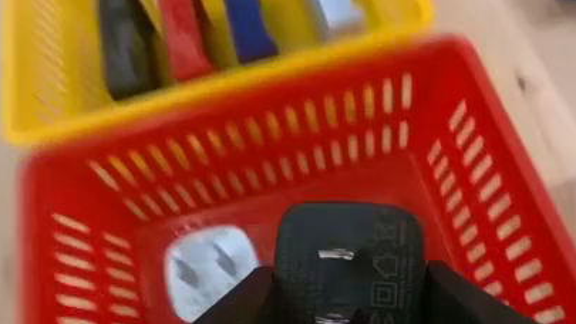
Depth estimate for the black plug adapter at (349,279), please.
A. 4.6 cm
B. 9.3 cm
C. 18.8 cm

B.

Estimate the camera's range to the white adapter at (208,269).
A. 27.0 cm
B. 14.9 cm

B.

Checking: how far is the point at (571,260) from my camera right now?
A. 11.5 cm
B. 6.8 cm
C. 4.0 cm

A.

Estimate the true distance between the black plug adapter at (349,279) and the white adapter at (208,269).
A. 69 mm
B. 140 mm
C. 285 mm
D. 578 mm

A.

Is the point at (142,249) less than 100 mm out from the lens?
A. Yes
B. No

B.

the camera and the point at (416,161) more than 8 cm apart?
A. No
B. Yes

B.

